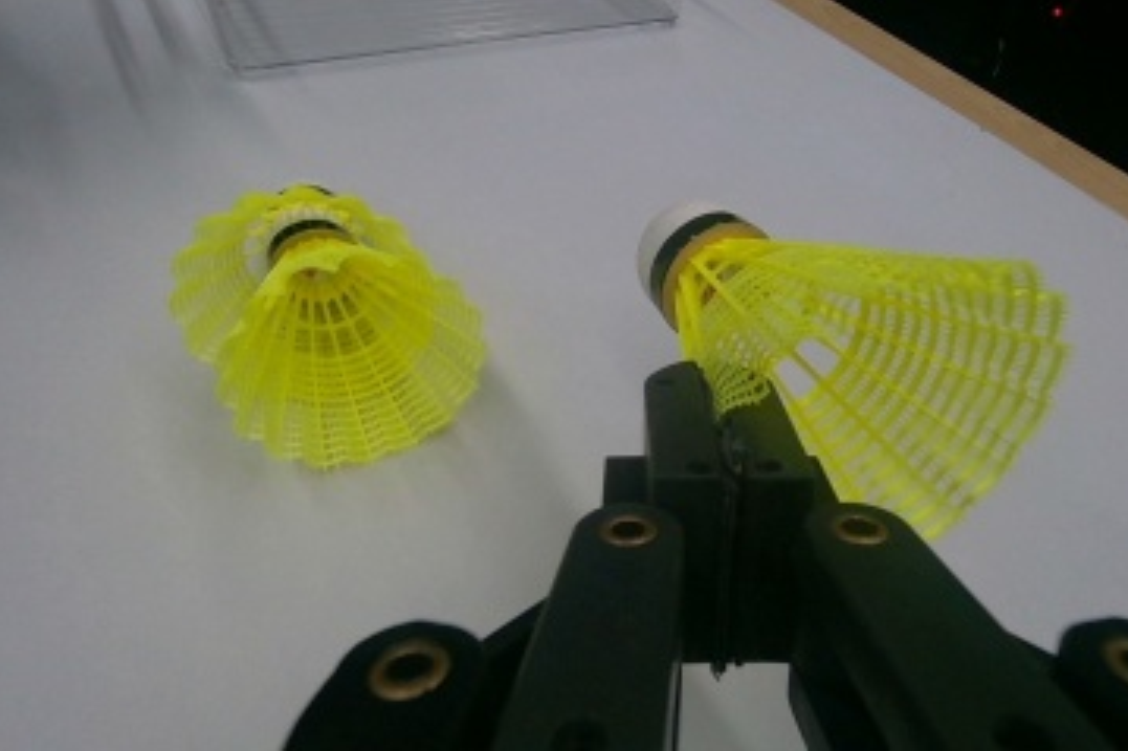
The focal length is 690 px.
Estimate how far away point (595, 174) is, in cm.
30.2
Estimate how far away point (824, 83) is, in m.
0.399
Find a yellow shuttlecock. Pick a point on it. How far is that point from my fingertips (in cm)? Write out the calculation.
Where the fingertips would meet: pixel (700, 414), depth: about 11.2 cm
Yellow shuttlecock: pixel (334, 334), depth: about 20.9 cm
Ahead = object depth - fingertip depth = 20.9 - 11.2 = 9.7 cm
Right of the fingertips: about -10.4 cm
Down from the fingertips: about -1.9 cm
Distance = sqrt(ahead^2 + right^2 + down^2) = sqrt(9.7^2 + (-10.4)^2 + (-1.9)^2) = 14.3 cm
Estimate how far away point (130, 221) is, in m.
0.241
